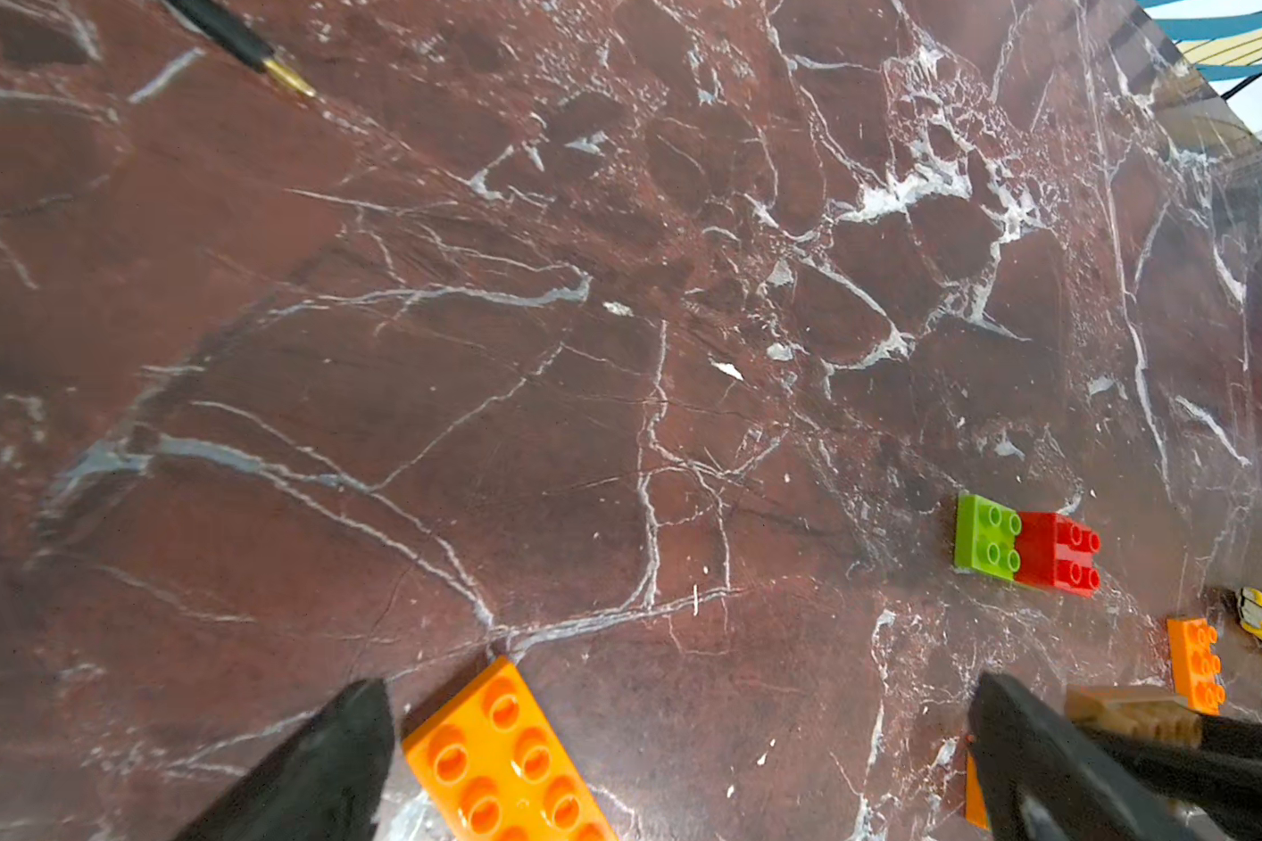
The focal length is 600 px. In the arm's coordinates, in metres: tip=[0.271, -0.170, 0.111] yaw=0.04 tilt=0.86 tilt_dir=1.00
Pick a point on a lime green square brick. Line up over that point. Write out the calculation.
Lime green square brick: pixel (987, 526)
Where the gripper would land: (494, 609)
Offset right in the picture ≈ 0.223 m
Offset up in the picture ≈ 0.015 m
Picture right, in the arm's axes = (cos(yaw), sin(yaw)) = (cos(0.04), sin(0.04)) = (0.999, 0.040)
Picture up, in the arm's axes = (-sin(yaw), cos(yaw)) = (-0.040, 0.999)
Move = offset right × picture right + offset up × picture up = 0.223 × (0.999, 0.040) + 0.015 × (-0.040, 0.999) = (0.222, 0.024) m
Goal = tip + move = (0.271, -0.170) + (0.222, 0.024) = (0.493, -0.146) m
Distance to move = √(0.222² + 0.024²) = 0.223 m
Lined up to begin with (within 0.02 m)? 0.223 ≥ 0.02, so no
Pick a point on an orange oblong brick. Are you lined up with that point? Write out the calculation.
Orange oblong brick: pixel (487, 756)
Where the gripper would land: (494, 609)
Offset right in the picture ≈ -0.002 m
Offset up in the picture ≈ -0.033 m
Picture right, in the arm's axes = (cos(yaw), sin(yaw)) = (cos(0.04), sin(0.04)) = (0.999, 0.040)
Picture up, in the arm's axes = (-sin(yaw), cos(yaw)) = (-0.040, 0.999)
Move = offset right × picture right + offset up × picture up = -0.002 × (0.999, 0.040) + (-0.033) × (-0.040, 0.999) = (-0.001, -0.033) m
Goal = tip + move = (0.271, -0.170) + (-0.001, -0.033) = (0.270, -0.203) m
Distance to move = √((-0.001)² + (-0.033)²) = 0.033 m
Lined up (within 0.02 m)? 0.033 ≥ 0.02, so no
